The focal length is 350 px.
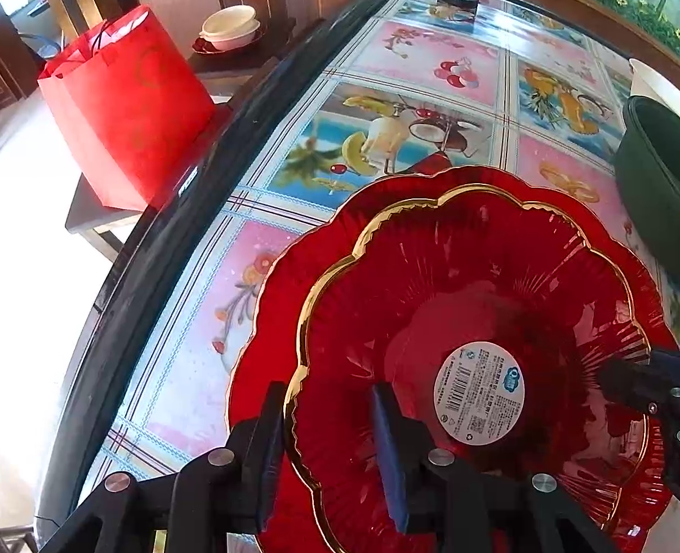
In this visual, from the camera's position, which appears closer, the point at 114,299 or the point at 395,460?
the point at 395,460

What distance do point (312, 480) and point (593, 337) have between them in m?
0.14

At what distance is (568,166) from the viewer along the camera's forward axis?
0.693 feet

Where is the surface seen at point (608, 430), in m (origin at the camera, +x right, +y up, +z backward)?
(0.121, -0.064, -0.109)

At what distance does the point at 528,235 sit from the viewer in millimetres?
137

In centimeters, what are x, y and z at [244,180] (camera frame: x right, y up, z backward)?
(-5.7, 5.9, -20.0)

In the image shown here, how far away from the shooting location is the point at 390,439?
8.3 centimetres

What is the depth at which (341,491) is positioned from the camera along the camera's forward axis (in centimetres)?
9.8

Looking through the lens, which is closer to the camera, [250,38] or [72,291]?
[250,38]

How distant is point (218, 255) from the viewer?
0.18 meters

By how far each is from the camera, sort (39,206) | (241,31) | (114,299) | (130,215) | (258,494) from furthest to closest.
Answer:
(39,206) → (241,31) → (130,215) → (114,299) → (258,494)

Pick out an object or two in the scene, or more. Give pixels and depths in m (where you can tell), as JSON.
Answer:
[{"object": "larger red plate", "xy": [272, 302], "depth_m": 0.123}, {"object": "smaller red glass plate", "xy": [447, 291]}, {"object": "red bag", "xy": [125, 104], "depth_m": 0.362}]

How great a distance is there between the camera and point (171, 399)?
144mm

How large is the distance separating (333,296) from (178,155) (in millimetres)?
518

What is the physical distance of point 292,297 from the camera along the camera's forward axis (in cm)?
12.3

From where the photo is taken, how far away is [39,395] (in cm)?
80.5

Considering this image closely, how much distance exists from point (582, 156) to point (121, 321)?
340 mm

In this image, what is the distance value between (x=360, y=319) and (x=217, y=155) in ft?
0.50
